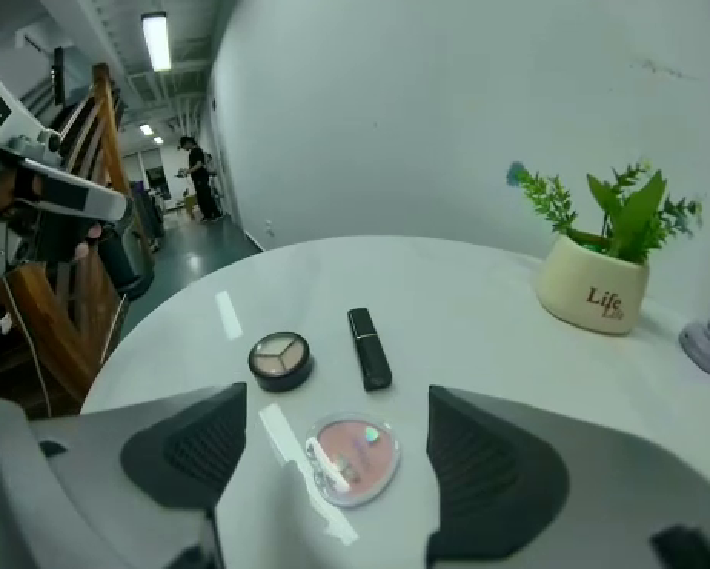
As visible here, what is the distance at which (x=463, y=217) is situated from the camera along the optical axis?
1.520ft

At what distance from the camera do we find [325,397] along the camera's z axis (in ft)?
0.525

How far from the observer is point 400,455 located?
0.402 feet

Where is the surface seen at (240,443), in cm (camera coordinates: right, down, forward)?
(-4.7, 6.8, 8.1)

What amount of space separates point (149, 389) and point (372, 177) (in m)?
0.690

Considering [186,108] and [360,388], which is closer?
[360,388]

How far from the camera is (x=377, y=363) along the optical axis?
0.166 meters

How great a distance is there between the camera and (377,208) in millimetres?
680

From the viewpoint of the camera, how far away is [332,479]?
11.2 cm

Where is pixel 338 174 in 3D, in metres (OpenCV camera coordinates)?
(-0.054, -0.398, 0.788)

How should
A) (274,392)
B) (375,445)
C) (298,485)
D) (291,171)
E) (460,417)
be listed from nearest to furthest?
1. (460,417)
2. (298,485)
3. (375,445)
4. (274,392)
5. (291,171)

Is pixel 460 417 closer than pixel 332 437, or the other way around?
pixel 460 417

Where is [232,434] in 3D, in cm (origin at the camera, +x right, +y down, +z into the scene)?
(-4.7, 6.0, 7.6)

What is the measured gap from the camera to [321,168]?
0.869 meters

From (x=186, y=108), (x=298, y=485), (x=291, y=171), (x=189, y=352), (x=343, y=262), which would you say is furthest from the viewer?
(x=186, y=108)

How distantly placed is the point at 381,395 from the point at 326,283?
16.8 cm

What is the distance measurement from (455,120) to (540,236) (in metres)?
0.277

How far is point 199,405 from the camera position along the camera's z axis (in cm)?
6.3

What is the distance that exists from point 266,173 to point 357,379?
1621 mm

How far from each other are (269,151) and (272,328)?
4.759 feet

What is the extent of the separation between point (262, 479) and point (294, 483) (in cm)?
2.0

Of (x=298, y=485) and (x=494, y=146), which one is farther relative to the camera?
(x=494, y=146)

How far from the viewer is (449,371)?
0.174 meters
